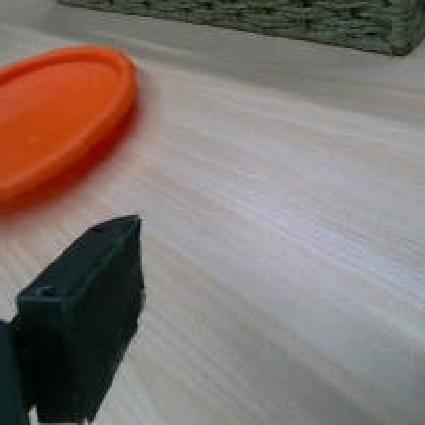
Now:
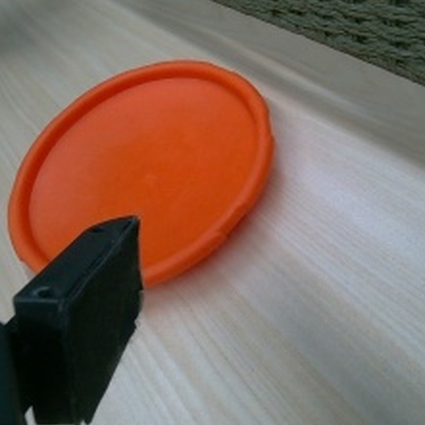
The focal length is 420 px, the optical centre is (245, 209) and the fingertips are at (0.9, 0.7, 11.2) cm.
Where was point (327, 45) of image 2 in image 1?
[190, 22]
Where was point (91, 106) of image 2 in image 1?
out of view
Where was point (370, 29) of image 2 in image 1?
out of view
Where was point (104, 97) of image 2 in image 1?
out of view
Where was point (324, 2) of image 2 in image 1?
out of view
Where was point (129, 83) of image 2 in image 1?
[20, 71]
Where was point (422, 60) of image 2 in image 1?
[251, 8]
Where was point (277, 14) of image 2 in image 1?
[149, 5]
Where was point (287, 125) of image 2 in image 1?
[152, 81]
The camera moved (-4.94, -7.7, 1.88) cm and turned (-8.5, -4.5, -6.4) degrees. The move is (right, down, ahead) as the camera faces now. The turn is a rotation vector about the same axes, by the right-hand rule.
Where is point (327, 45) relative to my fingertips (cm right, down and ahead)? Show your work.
In image 1: (190, 22)
Lens distortion: small
Corrected for the turn = (190, 22) rotated by (8.5, 4.5, 6.4) degrees = (247, -61)
Shift in y = -61 - 45 = -106 px
Pixels from centre = -61 - 209 = -270 px
Depth = (focal length * move down - pixels from centre * move ahead) / shift = (420 * (-7.7) - (-270) * 1.88) / (-106) = (-3234 - (-507.6)) / (-106) = -2726.4 / (-106) = 25.7 cm
Right of the camera = (x - centre x) * depth / focal length = (327 - 245) * 25.7 / 420 = 5.0 cm
Down from the camera = (y - centre y) * depth / focal length = (45 - 209) * 25.7 / 420 = -10.0 cm
Offset = (right, down, depth) - fingertips = (5.0, -10.0, 25.7) - (0.9, 0.7, 11.2) = (4.1, -10.7, 14.5) cm
Would closing now pinch that exact spot? no
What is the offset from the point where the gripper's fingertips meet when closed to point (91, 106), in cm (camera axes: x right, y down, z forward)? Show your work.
In image 1: out of view, so can't triangulate
Depth ≈ 26.7 cm
Right of the camera = (x - centre x) * depth / focal length = (91 - 245) * 26.7 / 420 = -9.8 cm
Down from the camera = (y - centre y) * depth / focal length = (106 - 209) * 26.7 / 420 = -6.5 cm
Offset = (right, down, depth) - fingertips = (-9.8, -6.5, 26.7) - (0.9, 0.7, 11.2) = (-10.7, -7.2, 15.5) cm
Would closing now pinch that exact spot? no
